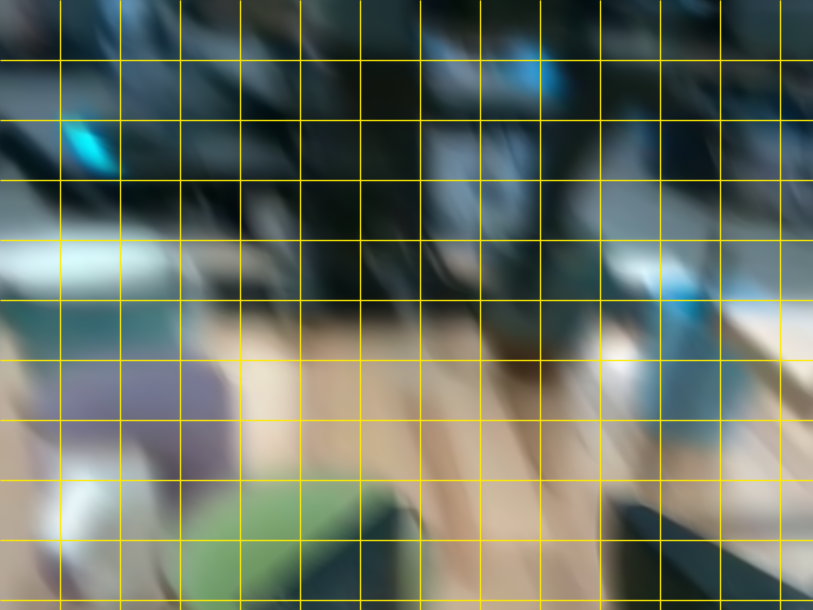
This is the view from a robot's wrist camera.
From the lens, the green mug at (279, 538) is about 27.0 cm away.
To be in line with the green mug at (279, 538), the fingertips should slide 7.4 cm left.
